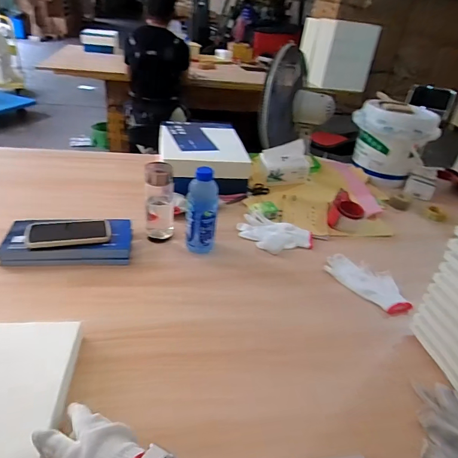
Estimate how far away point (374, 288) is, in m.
0.803
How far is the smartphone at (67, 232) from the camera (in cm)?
78.7
